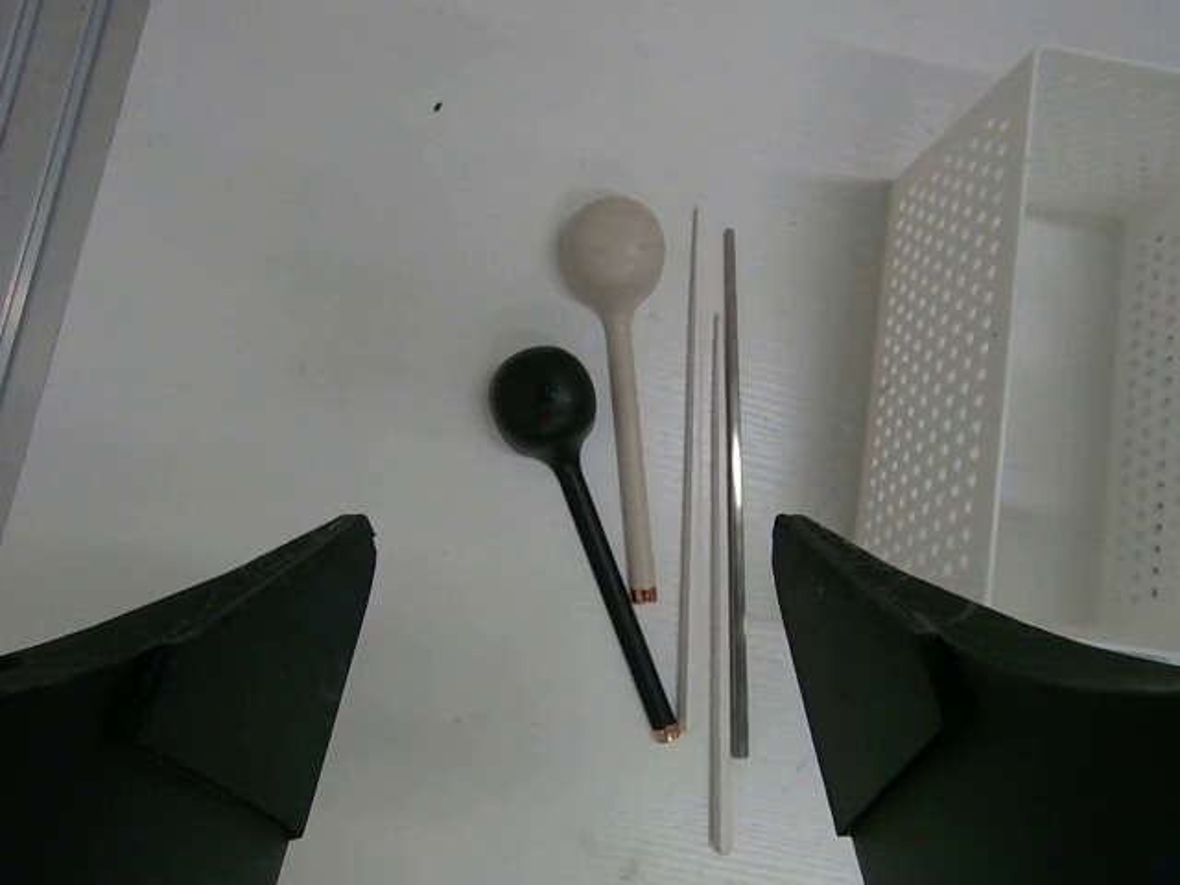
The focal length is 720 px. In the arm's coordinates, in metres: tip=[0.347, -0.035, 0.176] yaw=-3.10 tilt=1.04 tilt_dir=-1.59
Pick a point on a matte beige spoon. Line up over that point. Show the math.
Matte beige spoon: at (613, 244)
Where the gripper would land: (548, 544)
Error right in the image ≈ 0.026 m
Error up in the image ≈ 0.124 m
Image right, in the arm's axes = (cos(yaw), sin(yaw)) = (cos(-3.10), sin(-3.10)) = (-0.999, -0.042)
Image up, in the arm's axes = (-sin(yaw), cos(yaw)) = (0.042, -0.999)
Move = error right × image right + error up × image up = 0.026 × (-0.999, -0.042) + 0.124 × (0.042, -0.999) = (-0.021, -0.125) m
New position = tip + move = (0.347, -0.035) + (-0.021, -0.125) = (0.326, -0.160) m
Distance to move = √((-0.021)² + (-0.125)²) = 0.127 m
Already lined up (within 0.02 m)? 0.127 ≥ 0.02, so no
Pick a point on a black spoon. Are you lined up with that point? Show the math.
Black spoon: at (542, 391)
Where the gripper would land: (548, 544)
Error right in the image ≈ -0.002 m
Error up in the image ≈ 0.061 m
Image right, in the arm's axes = (cos(yaw), sin(yaw)) = (cos(-3.10), sin(-3.10)) = (-0.999, -0.042)
Image up, in the arm's axes = (-sin(yaw), cos(yaw)) = (0.042, -0.999)
Move = error right × image right + error up × image up = -0.002 × (-0.999, -0.042) + 0.061 × (0.042, -0.999) = (0.005, -0.061) m
New position = tip + move = (0.347, -0.035) + (0.005, -0.061) = (0.352, -0.096) m
Distance to move = √(0.005² + (-0.061)²) = 0.061 m
Lined up (within 0.02 m)? 0.061 ≥ 0.02, so no
